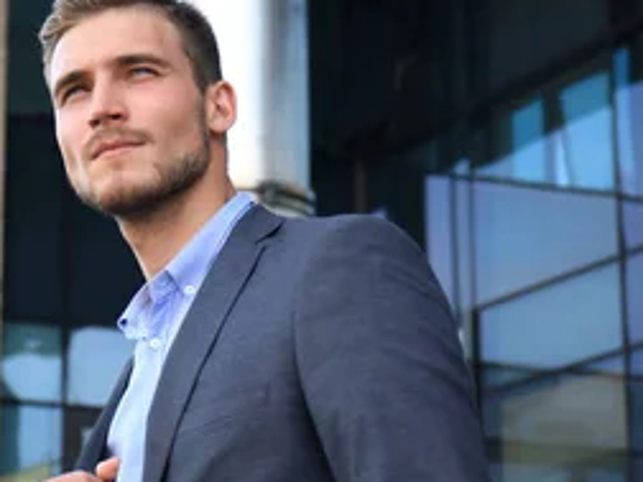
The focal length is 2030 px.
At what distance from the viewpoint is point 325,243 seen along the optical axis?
232 cm

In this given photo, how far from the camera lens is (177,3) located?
8.56 ft

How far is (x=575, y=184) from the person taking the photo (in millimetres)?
18467

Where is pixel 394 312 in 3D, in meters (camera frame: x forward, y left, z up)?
(2.21, -0.08, -0.08)

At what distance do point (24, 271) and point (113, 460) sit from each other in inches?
672

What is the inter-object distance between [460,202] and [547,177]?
1.39 metres

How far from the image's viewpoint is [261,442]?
2.21 meters

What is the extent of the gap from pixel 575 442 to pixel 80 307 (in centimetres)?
489

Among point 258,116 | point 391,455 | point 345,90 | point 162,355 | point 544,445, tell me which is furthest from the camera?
point 345,90

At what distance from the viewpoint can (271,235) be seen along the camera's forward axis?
2.44 m

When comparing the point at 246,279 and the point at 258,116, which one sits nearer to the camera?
the point at 246,279

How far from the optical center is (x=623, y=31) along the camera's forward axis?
59.8 ft

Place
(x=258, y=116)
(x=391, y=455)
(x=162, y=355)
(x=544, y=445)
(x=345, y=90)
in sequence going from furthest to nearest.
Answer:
(x=345, y=90) → (x=544, y=445) → (x=258, y=116) → (x=162, y=355) → (x=391, y=455)

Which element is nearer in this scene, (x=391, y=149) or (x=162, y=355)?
(x=162, y=355)

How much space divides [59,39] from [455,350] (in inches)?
29.0

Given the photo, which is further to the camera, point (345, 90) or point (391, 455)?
point (345, 90)

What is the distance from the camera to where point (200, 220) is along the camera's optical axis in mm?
2521

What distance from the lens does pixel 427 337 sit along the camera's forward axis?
220 centimetres

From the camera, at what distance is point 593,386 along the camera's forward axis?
58.6ft

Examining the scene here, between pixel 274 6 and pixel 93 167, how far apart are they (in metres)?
10.5

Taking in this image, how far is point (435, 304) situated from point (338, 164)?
19.5 meters

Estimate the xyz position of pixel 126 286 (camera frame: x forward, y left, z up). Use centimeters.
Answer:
(1964, 189, -44)

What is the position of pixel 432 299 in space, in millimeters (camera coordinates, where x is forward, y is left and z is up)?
(2274, -124, -66)
